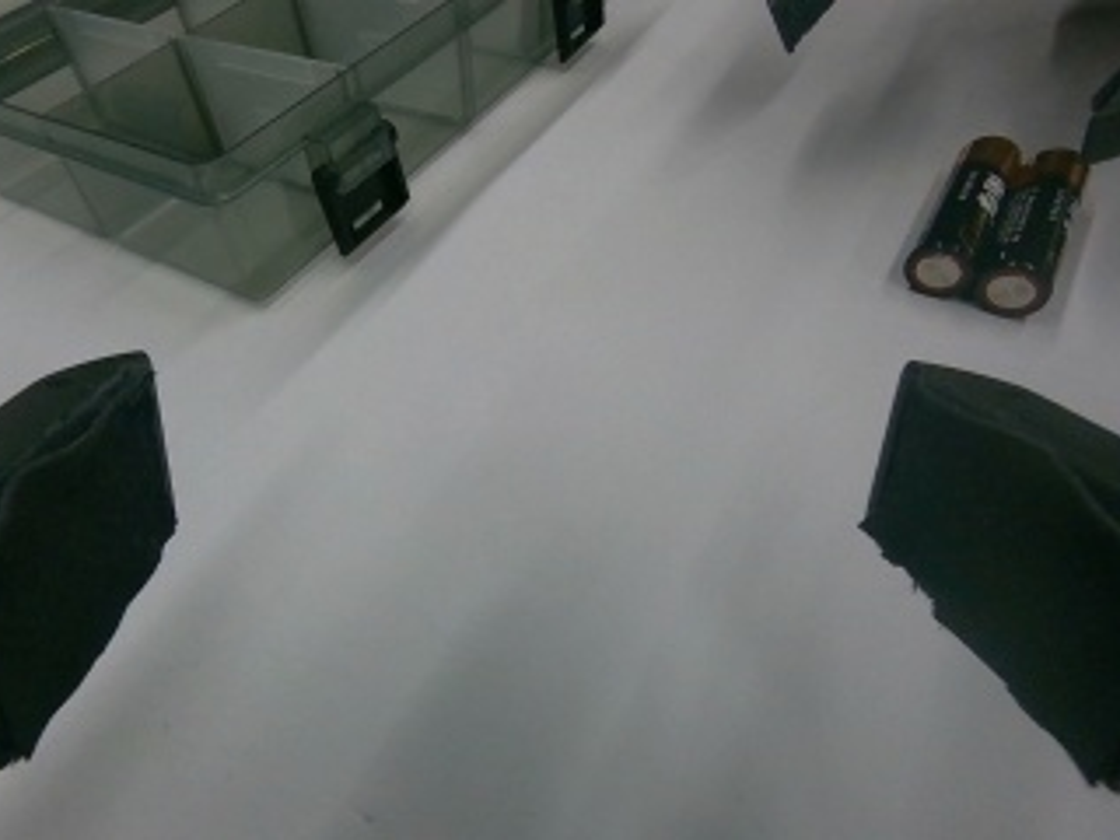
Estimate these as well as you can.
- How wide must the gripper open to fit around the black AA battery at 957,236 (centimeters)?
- 1.2 centimeters wide.
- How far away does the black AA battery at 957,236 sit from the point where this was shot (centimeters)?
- Depth: 16.8 centimeters.
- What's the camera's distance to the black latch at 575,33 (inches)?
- Maybe 10.1 inches.
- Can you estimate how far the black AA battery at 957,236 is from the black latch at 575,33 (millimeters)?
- approx 146 millimeters
